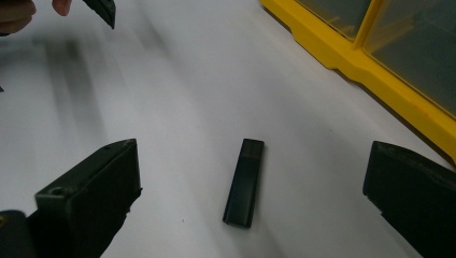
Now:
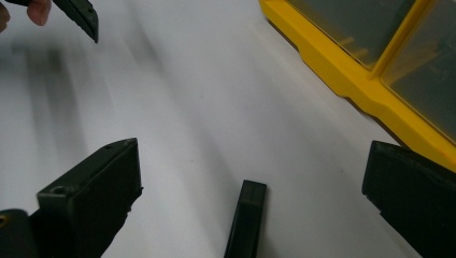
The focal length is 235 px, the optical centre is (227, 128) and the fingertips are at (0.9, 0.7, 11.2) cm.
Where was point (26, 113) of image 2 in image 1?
[48, 97]
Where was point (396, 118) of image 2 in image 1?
[377, 81]
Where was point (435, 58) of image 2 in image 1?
[412, 30]
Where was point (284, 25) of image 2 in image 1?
[278, 9]
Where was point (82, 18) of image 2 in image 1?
[101, 6]
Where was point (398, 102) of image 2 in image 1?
[379, 67]
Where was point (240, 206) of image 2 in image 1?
[239, 161]
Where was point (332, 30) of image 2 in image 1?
[321, 11]
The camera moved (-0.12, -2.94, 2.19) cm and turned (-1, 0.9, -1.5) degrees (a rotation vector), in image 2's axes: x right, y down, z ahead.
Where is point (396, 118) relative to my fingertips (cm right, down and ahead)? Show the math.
Match in image 1: (377, 81)
Lens distortion: small
With the camera's turn undone = (377, 81) rotated by (1, -0.9, 1.5) degrees = (374, 81)
Parallax in y = 81 − 118 = -37 px
Pixels from centre = 81 − 128 = -47 px
Depth = (focal length × move down − pixels from centre × move ahead) / parallax = (235 × (-2.94) − (-47) × 2.19) / (-37) = (-690.9 − (-102.93)) / (-37) = -587.97 / (-37) = 15.9 cm
Right of the camera ≈ 11.6 cm
Down from the camera ≈ -0.7 cm
From the fingertips = (right, down, depth) − fingertips = (11.6, -0.7, 15.9) − (0.9, 0.7, 11.2) = (10.7, -1.4, 4.7) cm
Between the fingers? no
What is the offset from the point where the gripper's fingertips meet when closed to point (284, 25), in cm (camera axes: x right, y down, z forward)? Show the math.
Match in image 1: (278, 9)
Lens distortion: small
With the camera's turn undone = (278, 9) rotated by (1, -0.9, 1.5) degrees = (278, 6)
Parallax in y = 6 − 25 = -19 px
Pixels from centre = 6 − 128 = -122 px
Depth = (focal length × move down − pixels from centre × move ahead) / parallax = (235 × (-2.94) − (-122) × 2.19) / (-19) = (-690.9 − (-267.18)) / (-19) = -423.72 / (-19) = 22.3 cm
Right of the camera = (x − centre x) × depth / focal length = (284 − 227) × 22.3 / 235 = 5.4 cm
Down from the camera = (y − centre y) × depth / focal length = (25 − 128) × 22.3 / 235 = -9.8 cm
From the fingertips = (right, down, depth) − fingertips = (5.4, -9.8, 22.3) − (0.9, 0.7, 11.2) = (4.5, -10.5, 11.1) cm
Between the fingers? no
